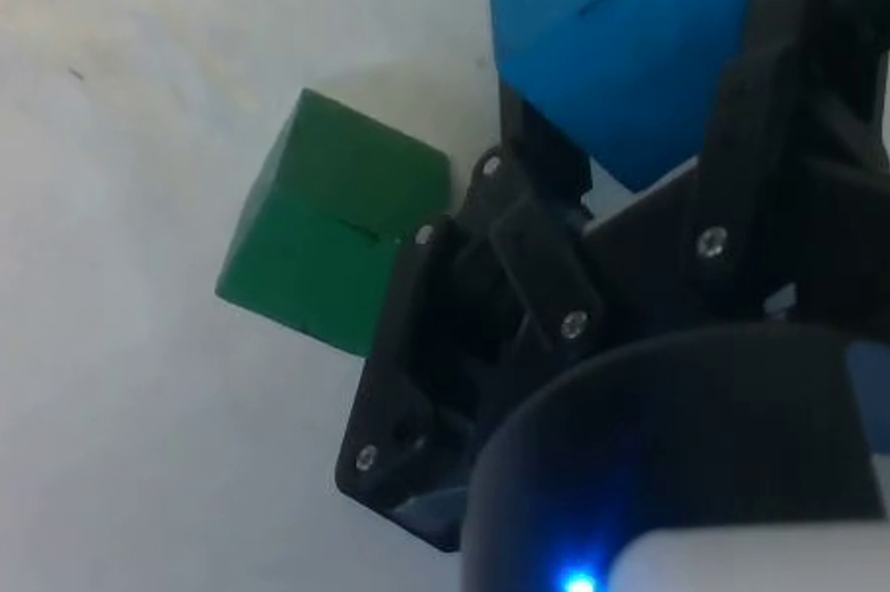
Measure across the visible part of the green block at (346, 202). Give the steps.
Real size ≈ 6.7 cm
Opposite edges: (287, 325), (384, 125)
Size in pixels = √((384 − 287)² + (325 − 125)²) = 222 px
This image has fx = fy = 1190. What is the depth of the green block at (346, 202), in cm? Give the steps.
Distance from the camera = focal length × real size / size in pixels = 1190 × 6.7 / 222 = 35.9 cm
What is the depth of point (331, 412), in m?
0.45
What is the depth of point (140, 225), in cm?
40.2
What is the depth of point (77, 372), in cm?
44.8
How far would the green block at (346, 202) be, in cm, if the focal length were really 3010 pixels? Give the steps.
Distance from the camera = focal length × real size / size in pixels = 3010 × 6.7 / 222 = 90.8 cm
